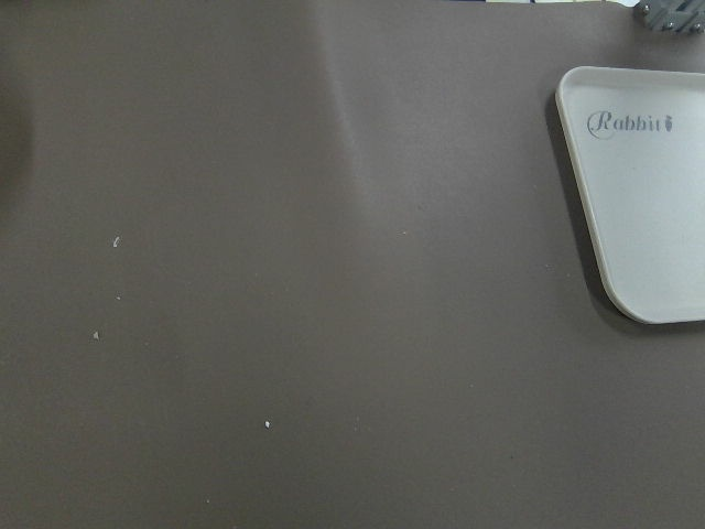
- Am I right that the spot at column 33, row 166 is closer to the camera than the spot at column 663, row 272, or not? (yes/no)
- yes
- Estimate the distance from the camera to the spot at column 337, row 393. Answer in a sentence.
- The z-distance from the camera to the spot at column 337, row 393 is 32 cm.
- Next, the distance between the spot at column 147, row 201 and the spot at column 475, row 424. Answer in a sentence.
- From the spot at column 147, row 201 to the spot at column 475, row 424 it is 26 cm.
